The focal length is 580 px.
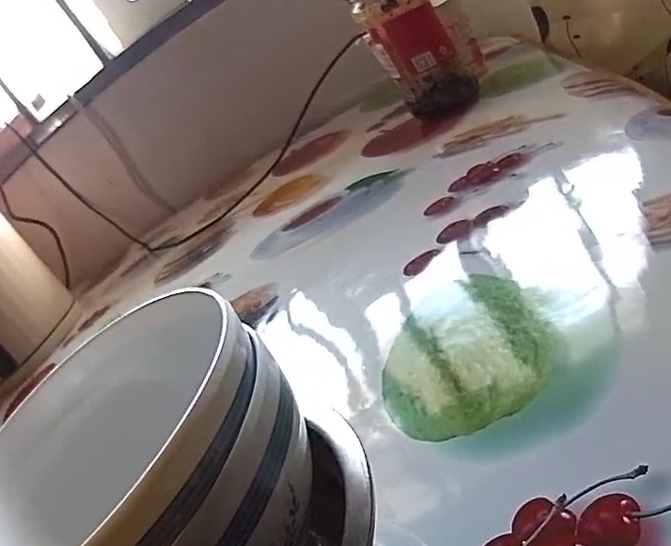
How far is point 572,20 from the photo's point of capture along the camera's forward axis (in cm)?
51.3

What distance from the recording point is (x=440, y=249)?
0.939 feet

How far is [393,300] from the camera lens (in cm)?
27.0

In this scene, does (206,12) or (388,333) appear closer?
(388,333)

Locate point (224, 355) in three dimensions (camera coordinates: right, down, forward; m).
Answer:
(-0.023, 0.017, 0.117)

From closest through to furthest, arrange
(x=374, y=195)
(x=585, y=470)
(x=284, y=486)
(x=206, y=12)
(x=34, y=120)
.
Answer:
(x=284, y=486)
(x=585, y=470)
(x=374, y=195)
(x=206, y=12)
(x=34, y=120)

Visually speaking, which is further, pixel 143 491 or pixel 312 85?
pixel 312 85

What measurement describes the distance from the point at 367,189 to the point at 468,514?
0.955ft

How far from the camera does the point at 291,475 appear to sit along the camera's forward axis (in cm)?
12.1

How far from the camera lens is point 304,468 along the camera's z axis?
12.9 centimetres

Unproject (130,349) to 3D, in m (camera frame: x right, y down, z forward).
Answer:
(-0.063, 0.021, 0.168)

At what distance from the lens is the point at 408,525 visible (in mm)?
159

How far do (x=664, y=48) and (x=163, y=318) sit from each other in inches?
20.27

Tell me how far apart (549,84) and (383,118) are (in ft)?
0.640

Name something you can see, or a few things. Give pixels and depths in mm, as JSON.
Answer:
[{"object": "metal bowl", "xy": [352, 518], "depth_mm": 122}]

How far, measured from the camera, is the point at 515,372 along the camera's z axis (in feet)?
0.620

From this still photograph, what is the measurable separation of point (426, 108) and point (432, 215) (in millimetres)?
188

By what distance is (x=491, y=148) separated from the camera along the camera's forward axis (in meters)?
0.360
